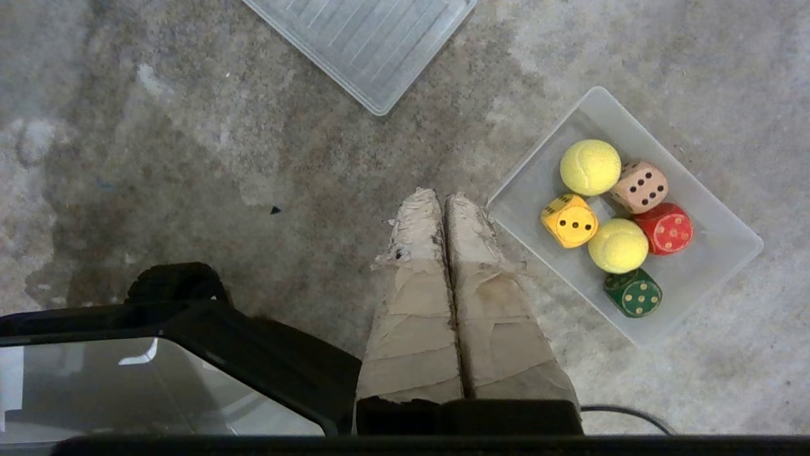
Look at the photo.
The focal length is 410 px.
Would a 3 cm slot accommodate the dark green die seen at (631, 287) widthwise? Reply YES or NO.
NO
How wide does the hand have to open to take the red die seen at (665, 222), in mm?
50 mm
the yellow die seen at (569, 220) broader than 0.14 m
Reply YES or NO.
NO
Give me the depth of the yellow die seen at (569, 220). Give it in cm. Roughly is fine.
46 cm
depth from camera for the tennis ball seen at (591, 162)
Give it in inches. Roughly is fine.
18 in
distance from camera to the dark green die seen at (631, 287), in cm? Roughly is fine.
48 cm
